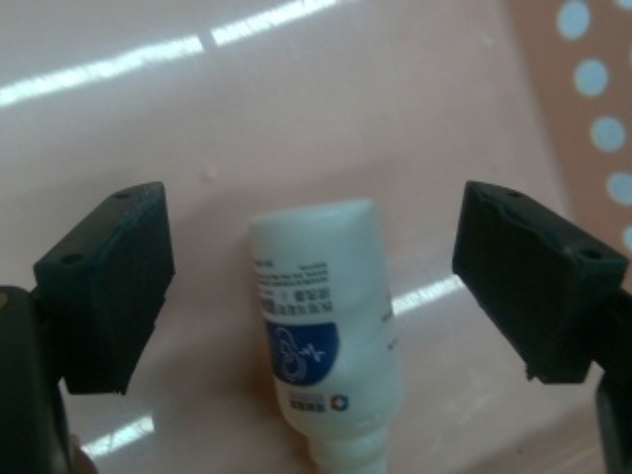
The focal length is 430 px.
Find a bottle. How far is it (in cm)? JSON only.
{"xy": [316, 243], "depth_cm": 8.8}
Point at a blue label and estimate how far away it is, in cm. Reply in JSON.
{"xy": [303, 344], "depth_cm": 9.2}
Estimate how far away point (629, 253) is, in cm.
11.7
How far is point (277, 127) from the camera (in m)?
0.116
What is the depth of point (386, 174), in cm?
12.2
